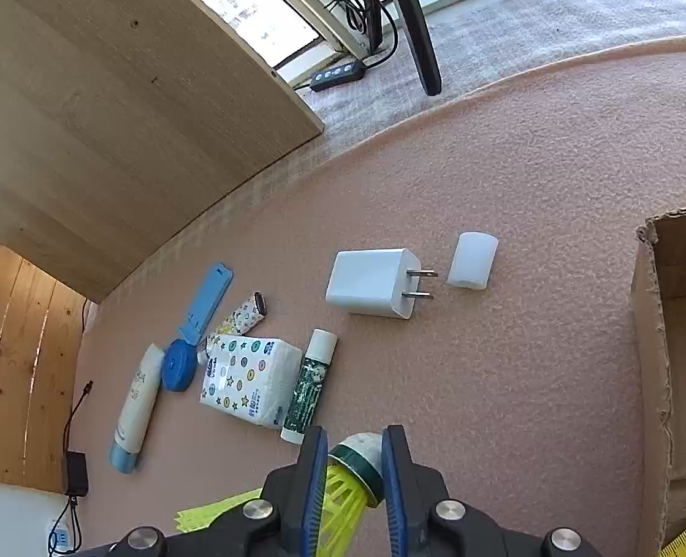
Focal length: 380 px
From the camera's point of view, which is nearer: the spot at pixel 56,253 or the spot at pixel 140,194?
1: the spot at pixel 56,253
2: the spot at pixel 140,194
2
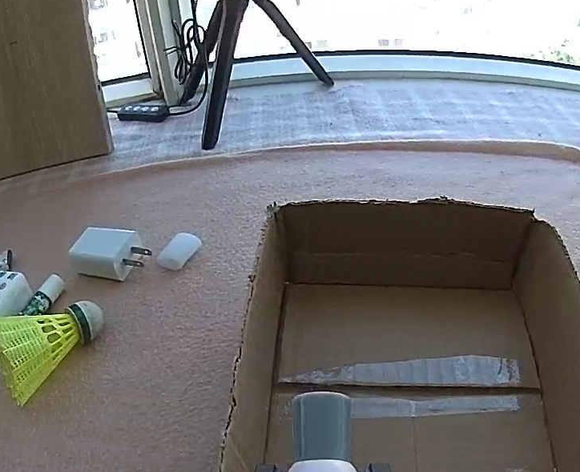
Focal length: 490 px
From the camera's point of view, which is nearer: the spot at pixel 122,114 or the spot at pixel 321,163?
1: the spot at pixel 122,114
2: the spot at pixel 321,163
2
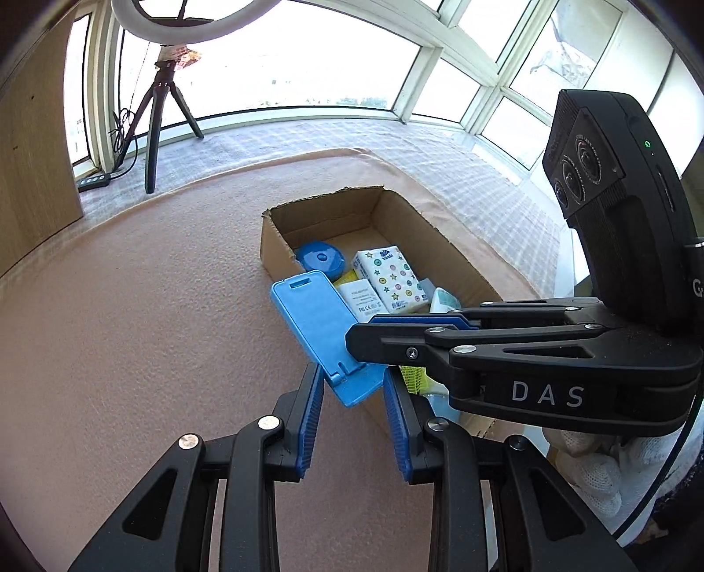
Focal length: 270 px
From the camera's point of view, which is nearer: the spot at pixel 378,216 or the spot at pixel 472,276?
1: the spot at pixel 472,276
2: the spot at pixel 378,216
1
